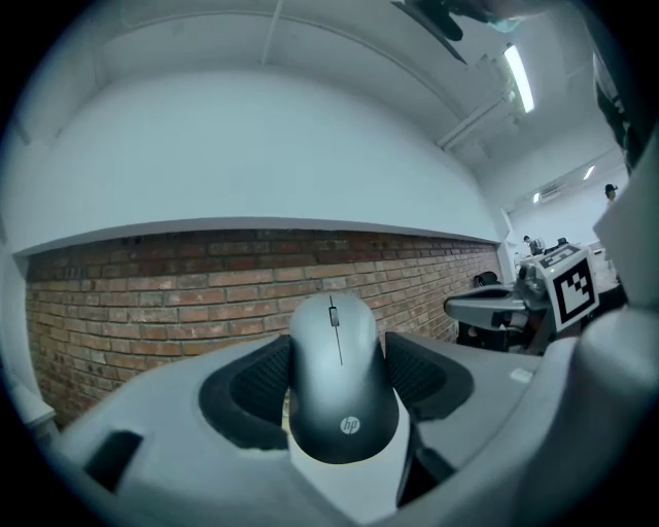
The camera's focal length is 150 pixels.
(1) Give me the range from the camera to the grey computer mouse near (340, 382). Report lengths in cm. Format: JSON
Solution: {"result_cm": 6.9}
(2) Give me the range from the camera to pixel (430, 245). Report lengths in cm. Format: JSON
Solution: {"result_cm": 104.8}
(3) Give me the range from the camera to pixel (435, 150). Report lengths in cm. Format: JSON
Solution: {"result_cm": 144.8}
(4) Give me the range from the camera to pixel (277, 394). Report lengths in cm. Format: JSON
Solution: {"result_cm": 6.8}
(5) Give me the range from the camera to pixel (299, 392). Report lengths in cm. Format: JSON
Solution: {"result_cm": 7.1}
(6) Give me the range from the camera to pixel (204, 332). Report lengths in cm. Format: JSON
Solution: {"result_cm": 41.1}
